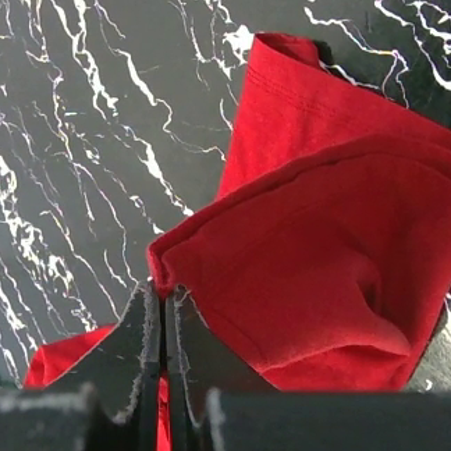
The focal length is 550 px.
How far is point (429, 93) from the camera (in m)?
0.278
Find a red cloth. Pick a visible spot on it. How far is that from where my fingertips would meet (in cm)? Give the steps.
Where the fingertips would meet: at (163, 294), depth: about 14.9 cm
Red cloth: at (323, 258), depth: about 23.6 cm
Forward = object depth - fingertip depth = 23.6 - 14.9 = 8.7 cm
Right of the fingertips: about 6.9 cm
Down from the fingertips: about -0.4 cm
Total distance = sqrt(forward^2 + right^2 + down^2) = sqrt(8.7^2 + 6.9^2 + (-0.4)^2) = 11.1 cm
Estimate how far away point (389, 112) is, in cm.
28.5
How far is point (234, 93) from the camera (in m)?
0.367
